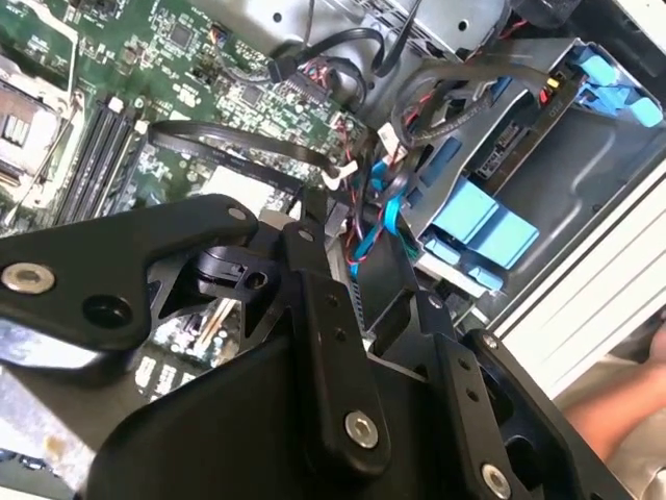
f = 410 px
Query: Camera distance of the spot at pixel (118, 116)?
a) 6 inches
b) 4 inches
c) 19 inches
d) 11 inches
Result: d
Query: Camera distance of the spot at pixel (406, 138)?
a) 2 inches
b) 8 inches
c) 4 inches
Result: b
Query: Camera distance of the spot at pixel (583, 463)? No need to be exact.
Result: 3 inches
Query: Camera distance of the spot at pixel (577, 477)? No need to be exact.
Result: 3 inches
Query: Camera distance of the spot at pixel (538, 45)?
a) 14 inches
b) 4 inches
c) 8 inches
d) 2 inches
Result: c
Query: Camera distance of the spot at pixel (171, 266)? No need to be exact.
Result: 3 inches
